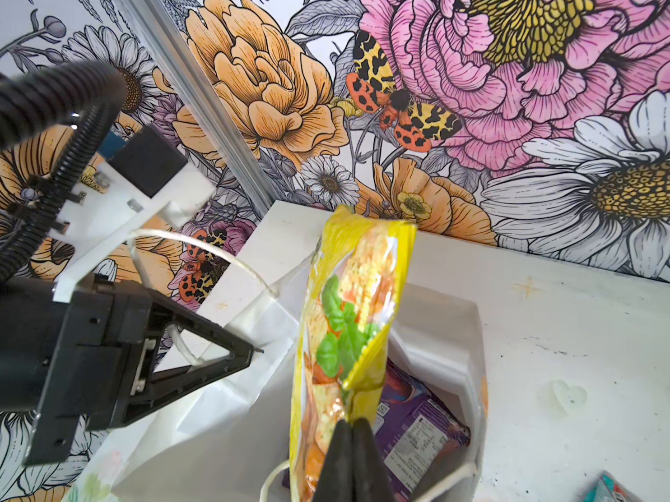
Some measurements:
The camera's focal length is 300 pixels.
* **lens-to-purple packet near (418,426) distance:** 30.4 cm.
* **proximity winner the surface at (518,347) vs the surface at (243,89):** The surface at (518,347).
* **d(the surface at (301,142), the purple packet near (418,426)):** 41.7 cm.
